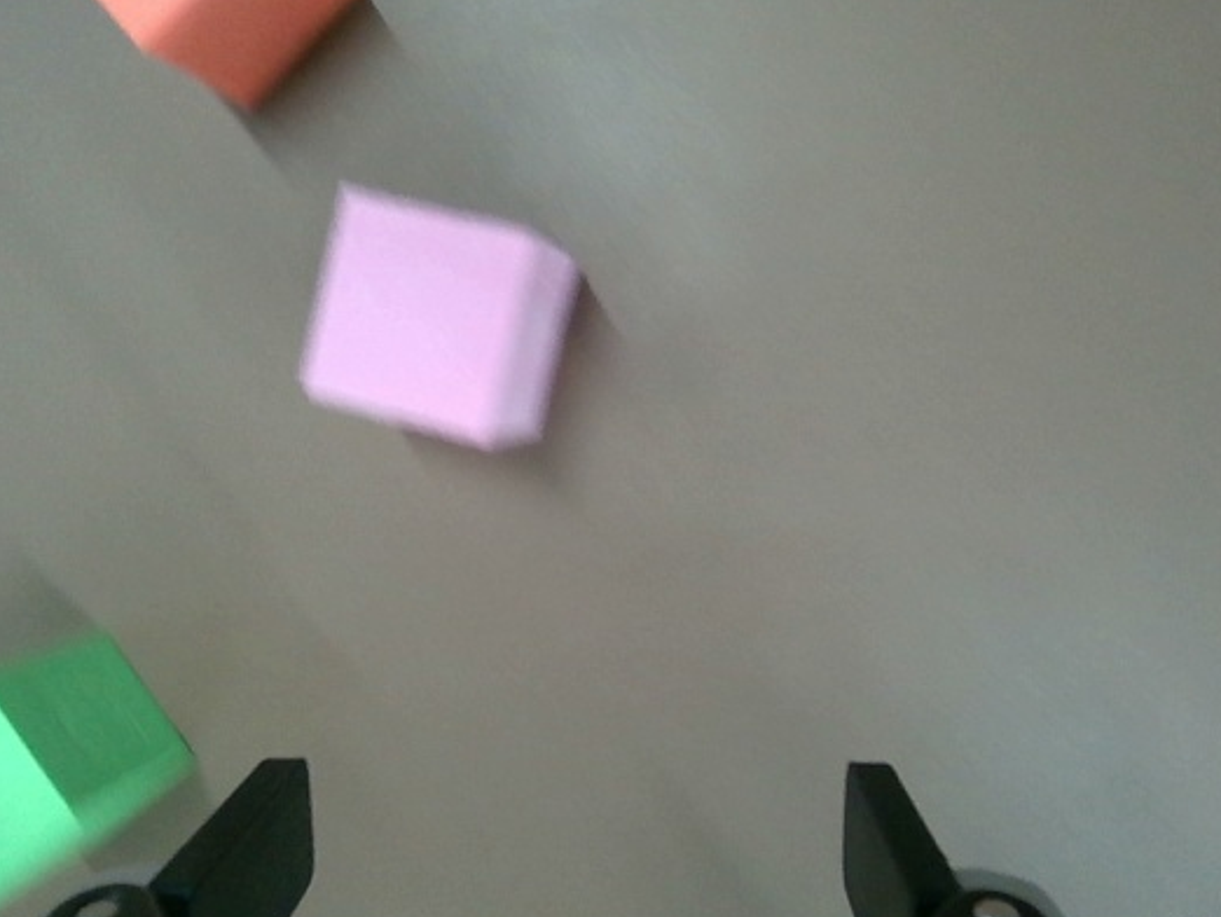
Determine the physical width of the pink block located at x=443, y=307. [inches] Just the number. 3
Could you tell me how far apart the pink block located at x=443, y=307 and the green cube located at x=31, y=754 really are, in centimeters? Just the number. 21
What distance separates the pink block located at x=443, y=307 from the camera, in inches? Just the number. 11
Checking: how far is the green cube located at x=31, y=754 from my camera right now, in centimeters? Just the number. 30
